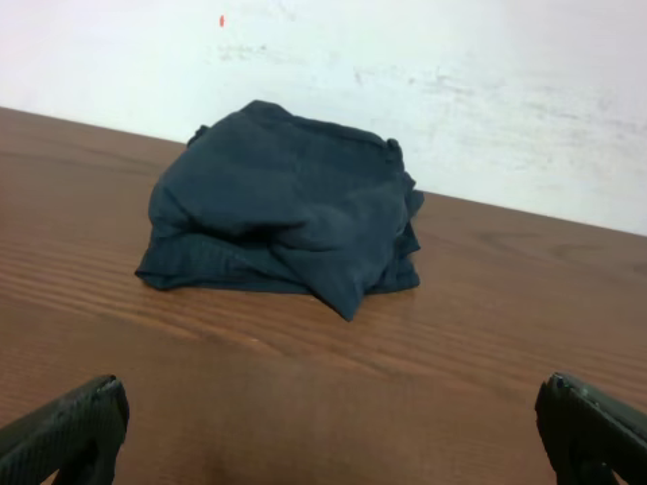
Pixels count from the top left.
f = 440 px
range to the surface at x=57, y=408 ... 3.0 in
shallower of the surface at x=456, y=116 and the surface at x=115, y=341 ... the surface at x=115, y=341
3D distance between the surface at x=309, y=251 and the surface at x=38, y=204 ... 11.0 in
foreground pick, the surface at x=39, y=423 vs the surface at x=183, y=450 ... the surface at x=39, y=423
camera depth of the surface at x=309, y=251 ... 13.9 in
the surface at x=38, y=204 distance from lens ... 16.9 in
